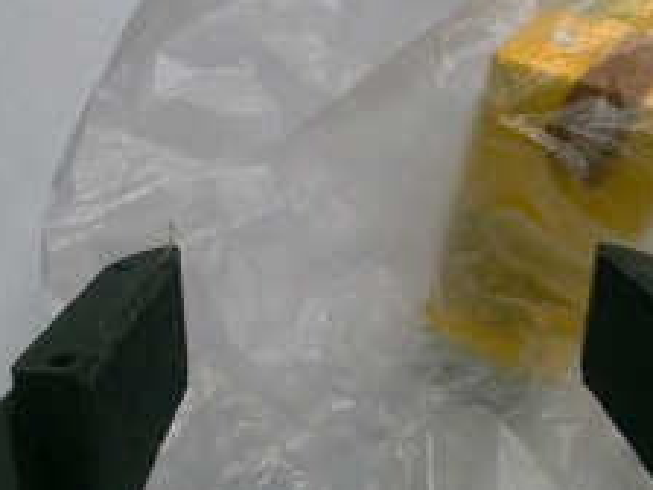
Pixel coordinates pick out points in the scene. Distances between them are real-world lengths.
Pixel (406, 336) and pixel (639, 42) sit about 0.09 metres from each other.
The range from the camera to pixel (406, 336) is 0.18 metres.
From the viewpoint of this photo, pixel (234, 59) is 0.19 metres away.
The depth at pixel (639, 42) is 0.12 metres.
